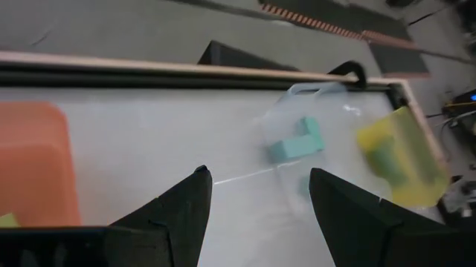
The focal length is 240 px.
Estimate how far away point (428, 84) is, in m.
3.105
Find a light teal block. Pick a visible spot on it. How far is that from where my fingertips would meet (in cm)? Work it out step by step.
Where the fingertips would meet: at (262, 177), depth ≈ 11.0 cm
Light teal block: at (298, 147), depth ≈ 35.7 cm
Ahead = object depth − fingertip depth = 35.7 − 11.0 = 24.7 cm
Right of the fingertips ≈ 7.7 cm
Down from the fingertips ≈ -0.2 cm
Distance = √(ahead² + right² + down²) = √(24.7² + 7.7² + (-0.2)²) = 25.9 cm
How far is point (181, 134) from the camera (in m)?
0.311
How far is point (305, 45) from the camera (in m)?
2.036
